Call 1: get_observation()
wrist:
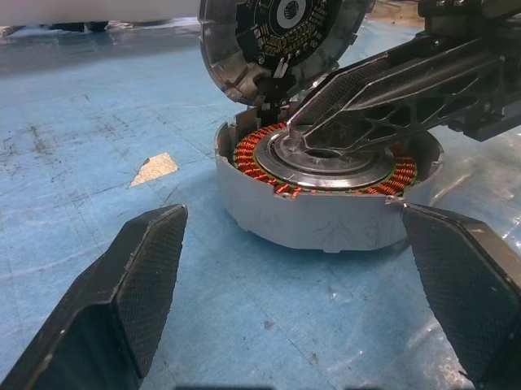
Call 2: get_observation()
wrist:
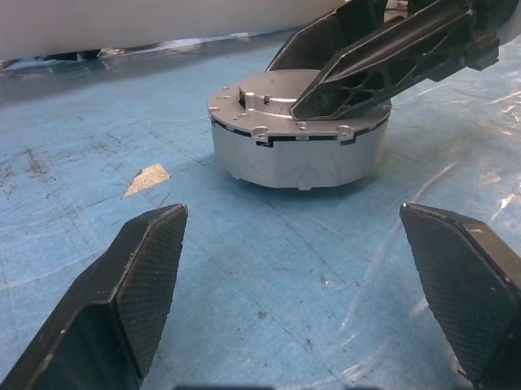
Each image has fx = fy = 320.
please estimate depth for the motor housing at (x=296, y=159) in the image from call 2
0.137 m.
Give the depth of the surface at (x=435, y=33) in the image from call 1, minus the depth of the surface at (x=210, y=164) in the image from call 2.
-0.071 m.
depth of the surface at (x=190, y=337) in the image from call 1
0.102 m.
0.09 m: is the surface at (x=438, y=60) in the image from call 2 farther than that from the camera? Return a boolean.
True
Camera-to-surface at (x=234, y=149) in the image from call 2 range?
0.146 m.
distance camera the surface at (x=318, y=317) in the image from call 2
0.103 m.
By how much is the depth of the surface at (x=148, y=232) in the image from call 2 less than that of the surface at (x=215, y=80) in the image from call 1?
0.065 m.
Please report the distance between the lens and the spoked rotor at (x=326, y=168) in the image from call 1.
0.131 m.
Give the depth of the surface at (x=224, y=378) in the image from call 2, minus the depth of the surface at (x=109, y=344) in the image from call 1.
0.027 m.
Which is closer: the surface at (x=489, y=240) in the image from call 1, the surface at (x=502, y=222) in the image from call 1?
The surface at (x=489, y=240) in the image from call 1.
